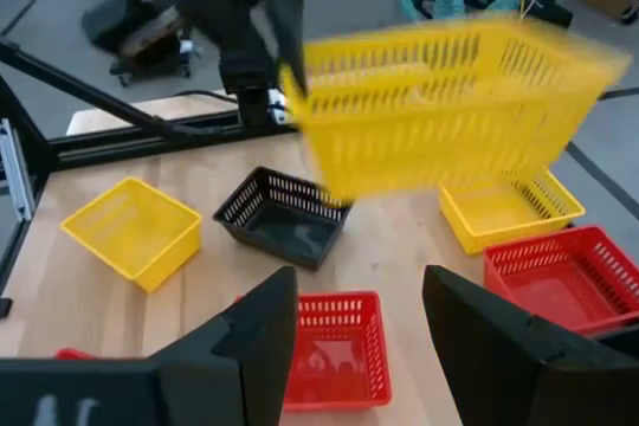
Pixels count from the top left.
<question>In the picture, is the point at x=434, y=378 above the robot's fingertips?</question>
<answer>No.</answer>
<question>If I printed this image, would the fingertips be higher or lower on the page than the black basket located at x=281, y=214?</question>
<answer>The fingertips are lower in the image.</answer>
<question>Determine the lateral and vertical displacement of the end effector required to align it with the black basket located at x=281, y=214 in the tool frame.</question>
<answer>The alignment correction needed for the black basket located at x=281, y=214 in the end effector's frame is 0.072 metres to the left and 0.136 metres down.</answer>
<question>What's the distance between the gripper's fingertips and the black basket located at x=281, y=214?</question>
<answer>Measured from the fingertips, the black basket located at x=281, y=214 is 0.448 metres away.</answer>
